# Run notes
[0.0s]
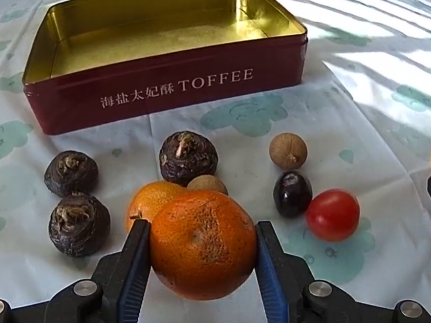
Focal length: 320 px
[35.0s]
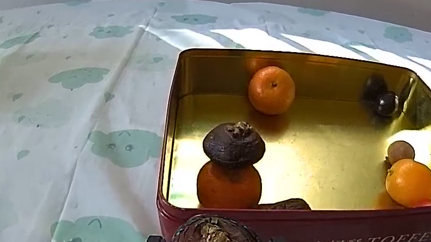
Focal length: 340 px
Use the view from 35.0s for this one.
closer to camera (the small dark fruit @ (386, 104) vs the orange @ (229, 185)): The orange
